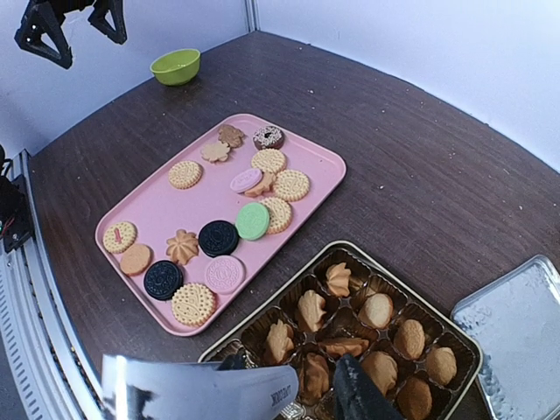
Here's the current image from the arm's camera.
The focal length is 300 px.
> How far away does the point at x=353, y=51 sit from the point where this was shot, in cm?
Around 61.3 centimetres.
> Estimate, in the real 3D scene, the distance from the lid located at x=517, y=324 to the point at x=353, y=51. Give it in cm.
Around 62.5 centimetres.
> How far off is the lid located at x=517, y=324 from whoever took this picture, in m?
Around 0.248 metres.
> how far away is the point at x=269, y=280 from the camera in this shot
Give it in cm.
Around 31.2 centimetres.
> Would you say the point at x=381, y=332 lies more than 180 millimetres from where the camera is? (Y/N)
Y.
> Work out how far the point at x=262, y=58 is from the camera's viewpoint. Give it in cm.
Around 63.1 centimetres.
